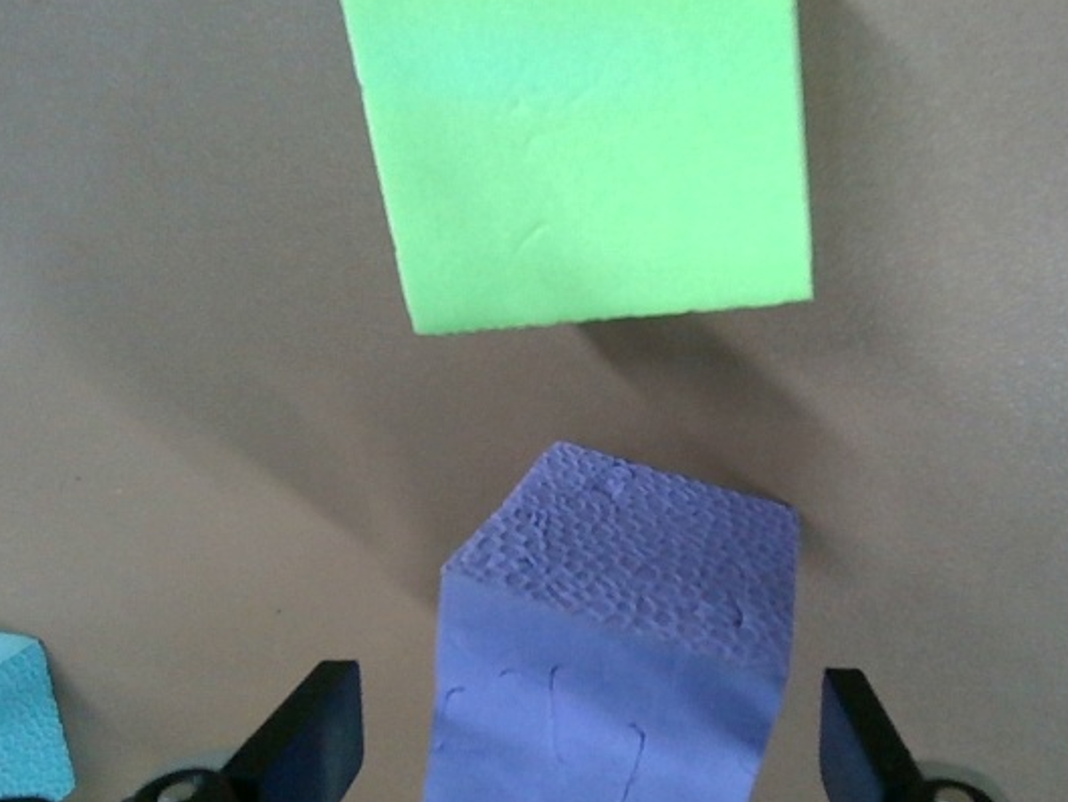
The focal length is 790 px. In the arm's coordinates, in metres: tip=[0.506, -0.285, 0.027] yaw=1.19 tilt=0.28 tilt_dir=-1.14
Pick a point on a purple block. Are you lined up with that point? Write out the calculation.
Purple block: pixel (618, 695)
Going straight down, the gripper lands at: (593, 706)
Gap right in the picture: about 0.011 m
Gap up in the picture: about 0.023 m
Picture right, in the arm's axes = (cos(yaw), sin(yaw)) = (cos(1.19), sin(1.19)) = (0.372, 0.928)
Picture up, in the arm's axes = (-sin(yaw), cos(yaw)) = (-0.928, 0.372)
Move = gap right * picture right + gap up * picture up = 0.011 * (0.372, 0.928) + 0.023 * (-0.928, 0.372) = (-0.017, 0.019) m
Target = tip + move = (0.506, -0.285) + (-0.017, 0.019) = (0.489, -0.266) m
Distance to move = sqrt((-0.017)^2 + 0.019^2) = 0.025 m
Lined up (within 0.02 m)? 0.025 >= 0.02, so no
